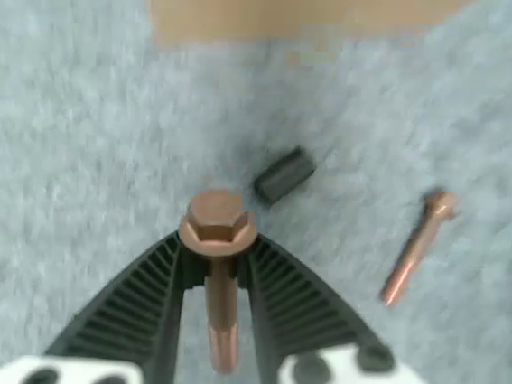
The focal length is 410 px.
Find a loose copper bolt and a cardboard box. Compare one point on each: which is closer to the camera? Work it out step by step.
Loose copper bolt: at (415, 244), depth ≈ 24.6 cm
Cardboard box: at (332, 0), depth ≈ 21.9 cm
Comparison: 21.9 < 24.6
Closer to the camera: cardboard box
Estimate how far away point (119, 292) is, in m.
0.098
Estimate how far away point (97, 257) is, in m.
0.218
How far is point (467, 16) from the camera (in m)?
0.288
